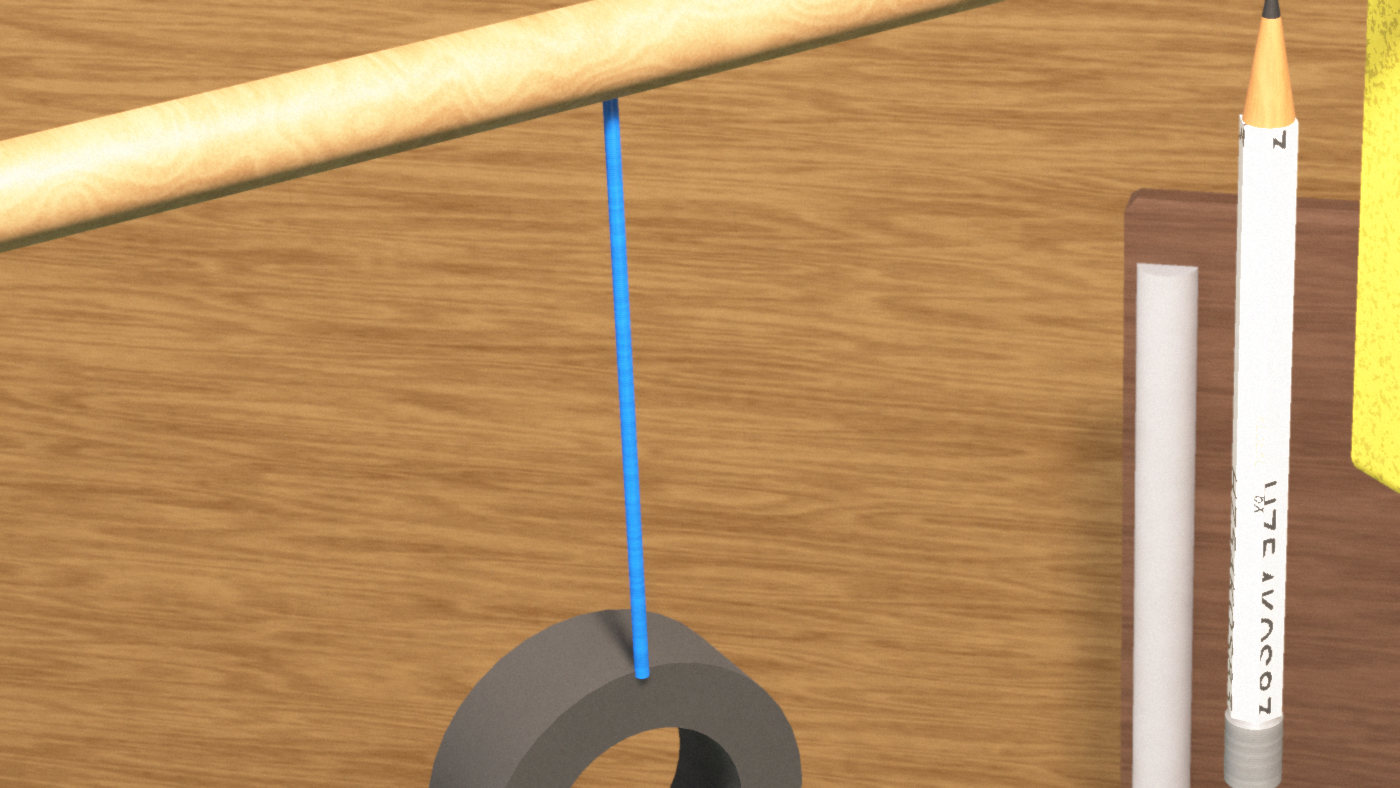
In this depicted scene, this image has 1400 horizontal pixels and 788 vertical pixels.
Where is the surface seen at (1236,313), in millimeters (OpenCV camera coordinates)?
(82, -12, 588)

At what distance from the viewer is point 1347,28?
2.355 m

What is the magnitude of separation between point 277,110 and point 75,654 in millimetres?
2367

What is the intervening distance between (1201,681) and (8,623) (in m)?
1.217

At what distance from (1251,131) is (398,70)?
145 millimetres

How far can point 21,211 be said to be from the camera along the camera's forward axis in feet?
1.529

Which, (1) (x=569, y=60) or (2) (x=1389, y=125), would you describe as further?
(2) (x=1389, y=125)

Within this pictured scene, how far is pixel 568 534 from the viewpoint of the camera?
2653 mm

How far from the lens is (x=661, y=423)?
2597 millimetres

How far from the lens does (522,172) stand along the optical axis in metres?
2.540

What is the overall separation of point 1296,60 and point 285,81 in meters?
1.941

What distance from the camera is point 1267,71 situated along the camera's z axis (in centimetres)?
56.6

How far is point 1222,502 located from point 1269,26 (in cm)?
124.8

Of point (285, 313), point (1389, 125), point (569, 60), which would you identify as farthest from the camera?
point (285, 313)

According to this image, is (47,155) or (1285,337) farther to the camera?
(1285,337)

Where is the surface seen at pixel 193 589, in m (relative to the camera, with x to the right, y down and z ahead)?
(-0.362, 0.140, 2.752)

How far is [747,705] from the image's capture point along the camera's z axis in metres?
0.562

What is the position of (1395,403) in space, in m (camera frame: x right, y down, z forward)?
(0.116, 0.002, 0.640)

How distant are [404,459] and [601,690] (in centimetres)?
212.1

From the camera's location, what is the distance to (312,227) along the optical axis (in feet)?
8.524

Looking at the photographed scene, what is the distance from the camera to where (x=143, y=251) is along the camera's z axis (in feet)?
8.661

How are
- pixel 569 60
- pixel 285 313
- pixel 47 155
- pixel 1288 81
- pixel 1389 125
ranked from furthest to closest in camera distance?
pixel 285 313
pixel 1389 125
pixel 1288 81
pixel 569 60
pixel 47 155
